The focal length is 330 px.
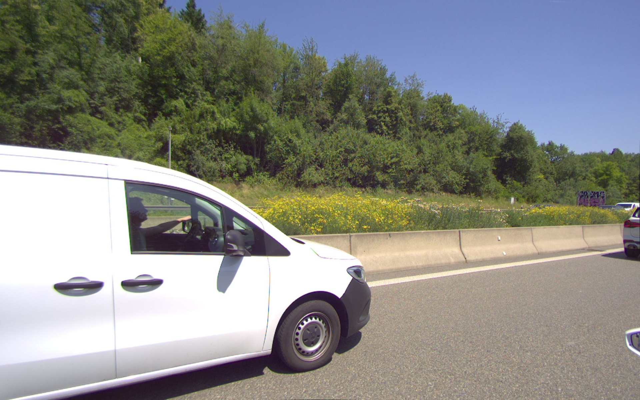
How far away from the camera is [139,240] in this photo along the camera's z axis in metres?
2.32

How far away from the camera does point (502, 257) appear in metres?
8.88

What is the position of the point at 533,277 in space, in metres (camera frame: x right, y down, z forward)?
(4.37, 1.49, 6.79)

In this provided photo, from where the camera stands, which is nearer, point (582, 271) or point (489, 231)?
point (582, 271)

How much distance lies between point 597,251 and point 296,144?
27665 mm

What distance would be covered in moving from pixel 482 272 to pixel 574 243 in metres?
7.09

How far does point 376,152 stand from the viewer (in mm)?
42615

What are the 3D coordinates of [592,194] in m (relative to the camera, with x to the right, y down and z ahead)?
(53.54, -1.49, 64.96)

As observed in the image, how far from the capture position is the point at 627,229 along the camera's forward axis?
29.9 feet

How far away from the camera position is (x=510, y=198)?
2084 inches

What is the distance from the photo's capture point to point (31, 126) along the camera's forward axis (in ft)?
88.9

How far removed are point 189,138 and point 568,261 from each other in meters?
29.9

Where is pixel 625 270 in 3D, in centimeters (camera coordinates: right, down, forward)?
(696, 150, 753)

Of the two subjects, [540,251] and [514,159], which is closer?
[540,251]

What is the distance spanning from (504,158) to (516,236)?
61.6 metres

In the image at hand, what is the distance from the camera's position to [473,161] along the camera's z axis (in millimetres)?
51896

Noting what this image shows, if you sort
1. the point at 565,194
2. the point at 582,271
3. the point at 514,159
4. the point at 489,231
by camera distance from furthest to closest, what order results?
the point at 565,194, the point at 514,159, the point at 489,231, the point at 582,271

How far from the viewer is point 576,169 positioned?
3112 inches

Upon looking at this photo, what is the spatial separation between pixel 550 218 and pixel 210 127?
28813 millimetres

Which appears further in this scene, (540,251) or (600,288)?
(540,251)

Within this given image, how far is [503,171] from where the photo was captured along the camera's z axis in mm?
63315

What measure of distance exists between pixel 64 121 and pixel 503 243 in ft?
106

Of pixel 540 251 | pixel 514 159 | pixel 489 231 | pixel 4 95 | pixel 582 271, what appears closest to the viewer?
pixel 582 271
